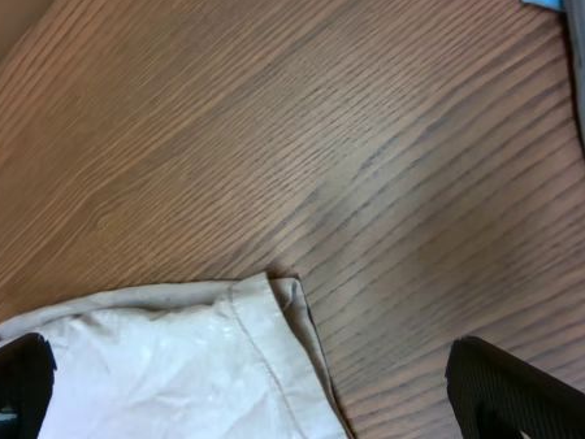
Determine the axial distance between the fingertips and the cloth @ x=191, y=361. 160 millimetres
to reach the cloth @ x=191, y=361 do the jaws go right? no
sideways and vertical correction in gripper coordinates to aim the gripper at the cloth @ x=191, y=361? left by 43 millimetres; down by 162 millimetres
